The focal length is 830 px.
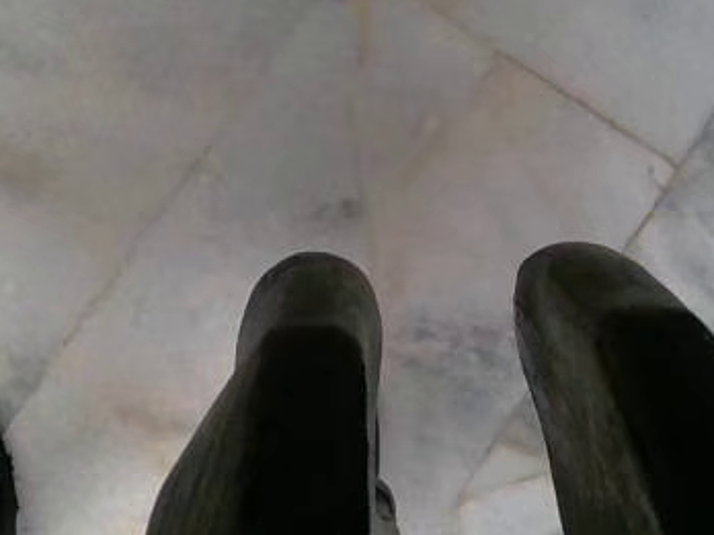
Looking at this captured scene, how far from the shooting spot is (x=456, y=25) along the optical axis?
2.149ft

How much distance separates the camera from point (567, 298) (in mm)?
82

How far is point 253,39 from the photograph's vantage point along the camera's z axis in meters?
0.651

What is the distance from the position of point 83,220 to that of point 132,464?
193 millimetres

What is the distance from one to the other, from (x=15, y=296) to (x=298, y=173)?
0.241 m

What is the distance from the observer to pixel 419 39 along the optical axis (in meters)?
0.654

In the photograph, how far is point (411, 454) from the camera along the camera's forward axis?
25.43 inches

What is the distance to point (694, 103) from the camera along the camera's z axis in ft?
2.166

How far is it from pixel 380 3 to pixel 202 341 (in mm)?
301

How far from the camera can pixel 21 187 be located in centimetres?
64.5

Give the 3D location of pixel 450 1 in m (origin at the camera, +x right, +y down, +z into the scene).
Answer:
(0.073, -0.211, 0.656)

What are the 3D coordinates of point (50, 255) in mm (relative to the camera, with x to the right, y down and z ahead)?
(-241, -9, 643)

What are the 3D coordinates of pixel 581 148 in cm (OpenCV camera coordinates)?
(17.5, -9.3, 65.6)

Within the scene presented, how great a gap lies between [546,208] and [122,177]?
0.333 metres

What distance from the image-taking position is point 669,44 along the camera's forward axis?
0.661m

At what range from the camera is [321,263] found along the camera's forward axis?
9.0 centimetres

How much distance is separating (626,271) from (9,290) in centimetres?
63.1

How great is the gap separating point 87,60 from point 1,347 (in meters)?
0.236
